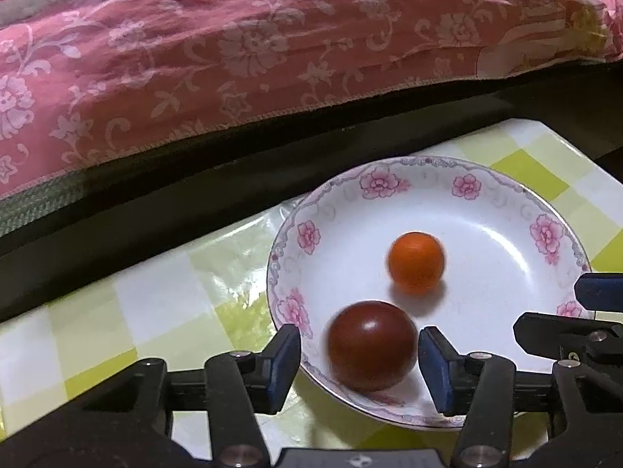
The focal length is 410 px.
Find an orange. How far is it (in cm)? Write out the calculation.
Pixel: (417, 262)
Endpoints: (405, 295), (425, 233)
Span in the image = sqrt((425 - 405)^2 + (295 - 233)^2) = 65 px
Physical span ≈ 3.7 cm
Distance = focal length * physical span / span in the image = 410 * 3.7 / 65 = 23.3 cm
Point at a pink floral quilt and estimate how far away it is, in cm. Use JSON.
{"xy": [247, 40], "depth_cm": 22.1}
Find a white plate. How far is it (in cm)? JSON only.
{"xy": [466, 187], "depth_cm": 27.2}
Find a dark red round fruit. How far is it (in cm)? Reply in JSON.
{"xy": [371, 346], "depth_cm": 16.1}
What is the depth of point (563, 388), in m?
0.080
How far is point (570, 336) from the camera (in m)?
0.138
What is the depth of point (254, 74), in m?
0.236
